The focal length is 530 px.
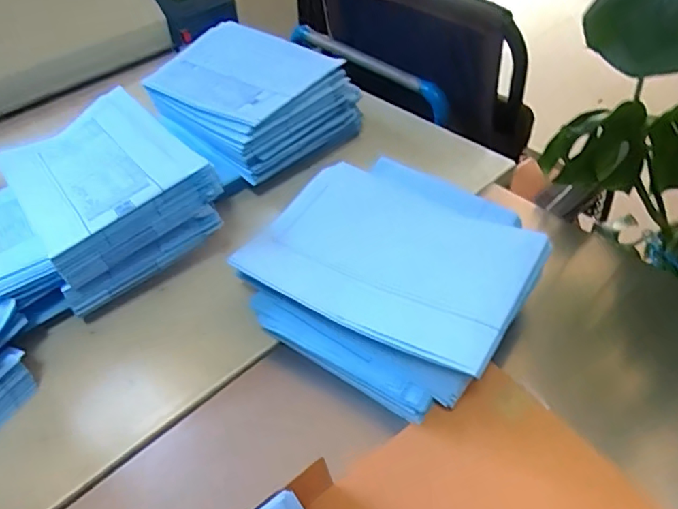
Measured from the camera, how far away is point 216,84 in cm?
86.4

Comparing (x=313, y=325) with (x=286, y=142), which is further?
(x=286, y=142)

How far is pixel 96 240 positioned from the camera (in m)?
0.581

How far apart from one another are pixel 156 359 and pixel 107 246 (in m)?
0.143

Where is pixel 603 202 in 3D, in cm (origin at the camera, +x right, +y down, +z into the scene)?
(80.7, -15.8, 168.0)

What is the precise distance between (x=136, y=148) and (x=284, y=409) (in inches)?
16.62

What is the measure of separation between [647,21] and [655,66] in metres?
0.054

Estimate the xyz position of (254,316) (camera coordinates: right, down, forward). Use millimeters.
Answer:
(-99, 73, 620)

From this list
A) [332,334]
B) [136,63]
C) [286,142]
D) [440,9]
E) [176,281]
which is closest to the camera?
[332,334]

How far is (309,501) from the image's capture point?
1.607 feet

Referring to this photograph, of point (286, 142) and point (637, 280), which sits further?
point (637, 280)

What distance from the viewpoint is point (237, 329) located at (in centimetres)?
61.9

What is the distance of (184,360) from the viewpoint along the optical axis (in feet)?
1.995

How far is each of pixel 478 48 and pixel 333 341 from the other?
1.989 feet

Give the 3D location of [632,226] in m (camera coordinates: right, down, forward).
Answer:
(0.532, -0.051, 0.998)

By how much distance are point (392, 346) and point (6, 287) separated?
446mm

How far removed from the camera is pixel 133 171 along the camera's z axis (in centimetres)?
65.7

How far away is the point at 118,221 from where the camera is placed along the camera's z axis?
585 millimetres

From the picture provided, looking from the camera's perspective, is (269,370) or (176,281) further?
(176,281)

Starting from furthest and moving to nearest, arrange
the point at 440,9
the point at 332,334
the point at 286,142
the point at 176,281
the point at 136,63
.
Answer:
the point at 136,63 > the point at 440,9 > the point at 286,142 > the point at 176,281 > the point at 332,334

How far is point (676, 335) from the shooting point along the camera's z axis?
945mm

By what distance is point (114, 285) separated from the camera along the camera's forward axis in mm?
636

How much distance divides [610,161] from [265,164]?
0.557 meters
